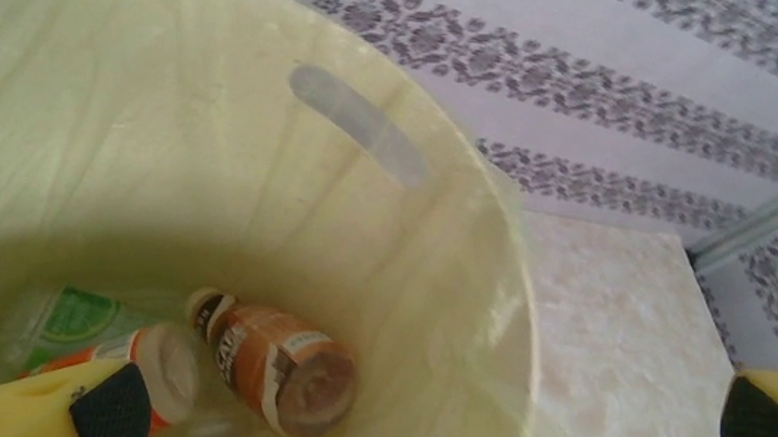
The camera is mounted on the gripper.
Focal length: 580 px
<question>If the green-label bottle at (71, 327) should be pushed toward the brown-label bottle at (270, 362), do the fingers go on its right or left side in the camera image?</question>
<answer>left</answer>
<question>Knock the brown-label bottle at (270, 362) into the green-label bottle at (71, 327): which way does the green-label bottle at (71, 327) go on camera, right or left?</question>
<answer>left</answer>
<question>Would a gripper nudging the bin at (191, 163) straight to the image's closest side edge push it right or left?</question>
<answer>left</answer>
